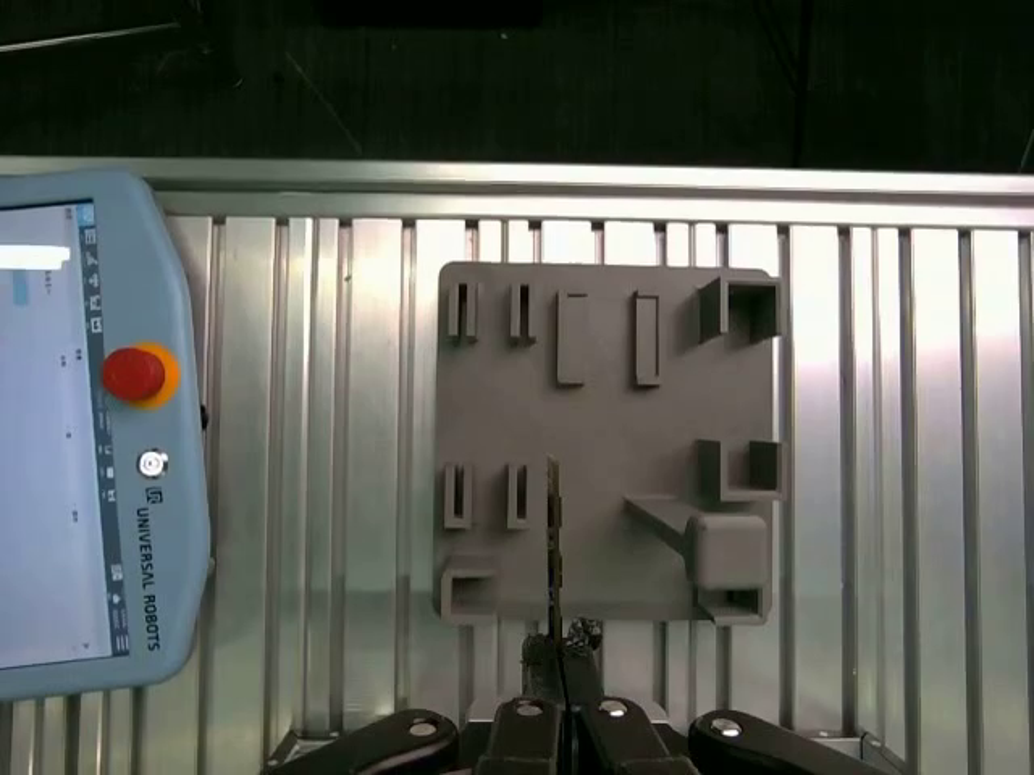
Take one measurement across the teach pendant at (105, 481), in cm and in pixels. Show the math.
Real span ≈ 29.1 cm
Endpoints: (105, 171), (105, 688)
Apparent span = 688 - 171 = 517 px
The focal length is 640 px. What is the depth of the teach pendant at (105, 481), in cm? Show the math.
Depth = focal length × real span / apparent span = 640 × 29.1 / 517 = 36.0 cm
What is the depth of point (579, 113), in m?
1.207
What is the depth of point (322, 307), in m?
0.395
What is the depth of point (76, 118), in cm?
118.9
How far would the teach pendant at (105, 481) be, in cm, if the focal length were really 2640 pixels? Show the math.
Depth = focal length × real span / apparent span = 2640 × 29.1 / 517 = 148.6 cm
